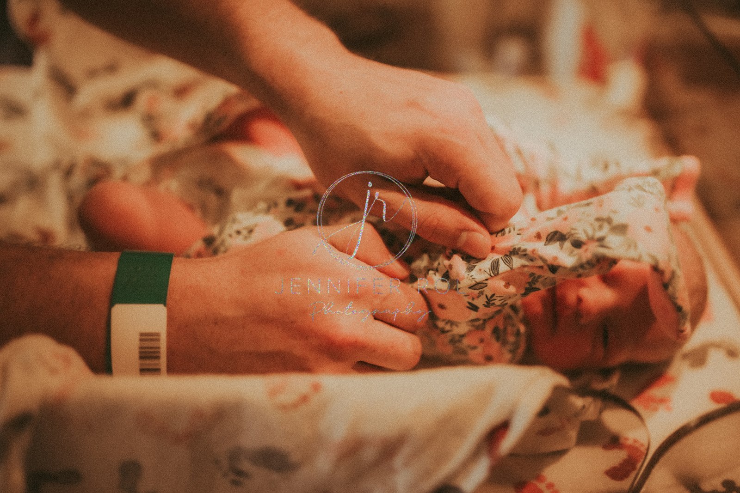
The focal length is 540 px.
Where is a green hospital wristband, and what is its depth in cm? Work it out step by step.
Location: (140, 315)
Edge pixels: (135, 374), (144, 251)
Apparent span = sqrt((144 - 135)**2 + (374 - 251)**2) = 123 px
Real span ~ 6.0 cm
Distance from the camera = focal length * real span / apparent span = 540 * 6.0 / 123 = 26.3 cm
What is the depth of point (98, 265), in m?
0.275
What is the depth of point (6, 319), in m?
0.254
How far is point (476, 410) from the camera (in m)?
0.222
